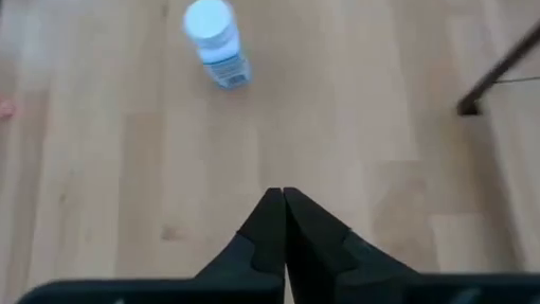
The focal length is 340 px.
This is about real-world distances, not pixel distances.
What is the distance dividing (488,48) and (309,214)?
319mm

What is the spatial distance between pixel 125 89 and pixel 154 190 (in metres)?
0.118

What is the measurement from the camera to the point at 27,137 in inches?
14.41

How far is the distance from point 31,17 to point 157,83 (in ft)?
0.684

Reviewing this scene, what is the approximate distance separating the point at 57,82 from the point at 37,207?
141 mm

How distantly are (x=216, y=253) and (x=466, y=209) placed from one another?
0.213 meters

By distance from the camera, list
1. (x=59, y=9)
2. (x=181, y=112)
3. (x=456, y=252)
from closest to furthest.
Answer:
(x=456, y=252)
(x=181, y=112)
(x=59, y=9)

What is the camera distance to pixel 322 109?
1.068 ft

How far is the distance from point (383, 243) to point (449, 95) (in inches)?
5.66

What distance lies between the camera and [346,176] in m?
0.307

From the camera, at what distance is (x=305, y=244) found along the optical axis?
79 millimetres

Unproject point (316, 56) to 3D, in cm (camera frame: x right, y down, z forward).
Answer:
(4.5, -9.4, 34.1)

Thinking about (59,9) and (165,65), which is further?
(59,9)

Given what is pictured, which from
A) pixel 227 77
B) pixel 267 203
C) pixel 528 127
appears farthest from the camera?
pixel 227 77

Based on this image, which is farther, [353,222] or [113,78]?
[113,78]

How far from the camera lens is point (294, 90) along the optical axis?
334 mm

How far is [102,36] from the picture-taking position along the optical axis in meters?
0.386

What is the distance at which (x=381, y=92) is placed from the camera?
321mm

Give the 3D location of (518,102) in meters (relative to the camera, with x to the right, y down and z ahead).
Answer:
(0.182, -0.037, 0.258)

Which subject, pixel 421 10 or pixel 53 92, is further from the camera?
pixel 53 92

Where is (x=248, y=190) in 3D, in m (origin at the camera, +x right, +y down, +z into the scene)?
(-0.020, 0.035, 0.316)

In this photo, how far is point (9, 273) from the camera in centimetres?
32.9

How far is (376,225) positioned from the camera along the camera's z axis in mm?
293
